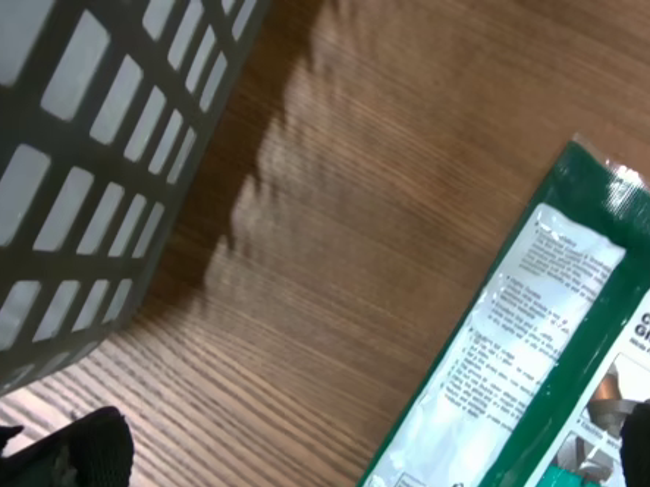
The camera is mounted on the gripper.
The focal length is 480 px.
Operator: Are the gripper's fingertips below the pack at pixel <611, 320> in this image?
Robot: Yes.
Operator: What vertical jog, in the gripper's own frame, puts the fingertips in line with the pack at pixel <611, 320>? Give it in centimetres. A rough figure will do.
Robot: It's 6 cm down.
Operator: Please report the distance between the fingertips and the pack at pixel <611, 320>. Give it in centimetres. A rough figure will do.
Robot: The pack at pixel <611, 320> is 19 cm away.
